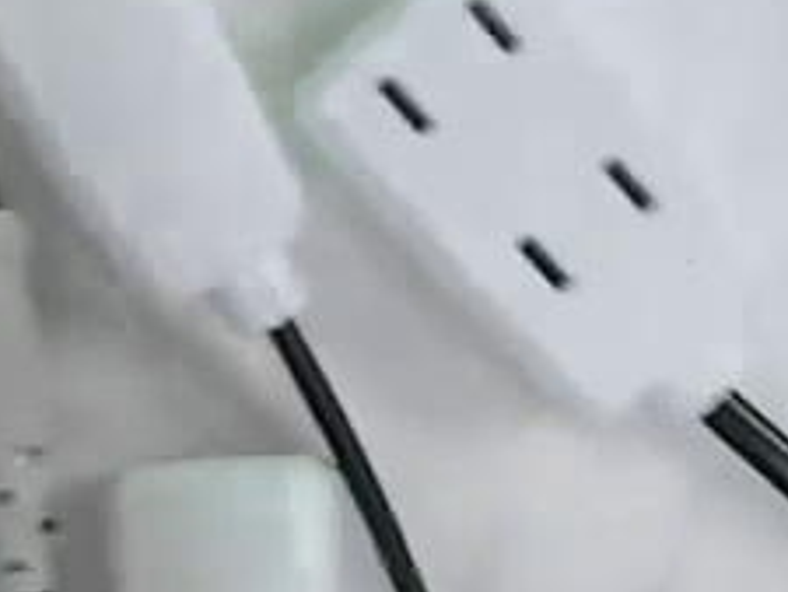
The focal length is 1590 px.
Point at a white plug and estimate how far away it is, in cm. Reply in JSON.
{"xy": [481, 127], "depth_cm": 15.0}
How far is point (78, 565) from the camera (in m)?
0.169
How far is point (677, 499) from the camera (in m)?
0.172
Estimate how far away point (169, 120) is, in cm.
14.3
